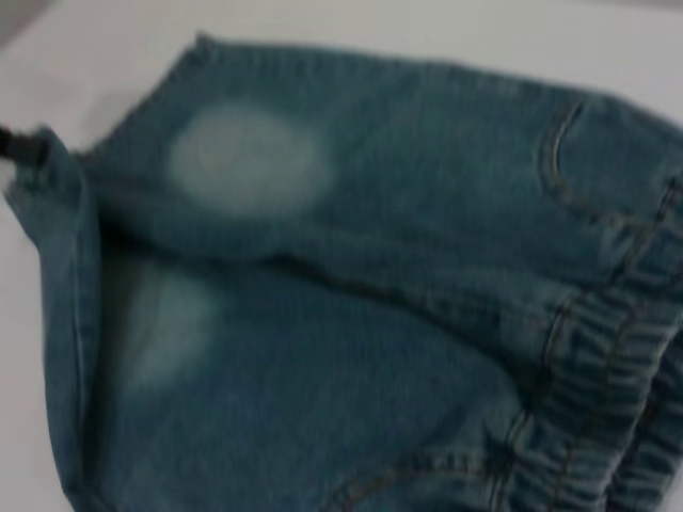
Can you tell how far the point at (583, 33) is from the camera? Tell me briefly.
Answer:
Depth: 41.5 cm.
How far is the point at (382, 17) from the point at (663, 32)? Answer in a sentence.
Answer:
The distance is about 20.5 cm.
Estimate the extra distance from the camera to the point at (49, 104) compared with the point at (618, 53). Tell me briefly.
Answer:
by 25.3 cm
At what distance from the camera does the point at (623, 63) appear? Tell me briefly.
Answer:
Estimated at 38.7 cm.
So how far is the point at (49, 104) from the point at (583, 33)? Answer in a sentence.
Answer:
It's about 50.1 cm.
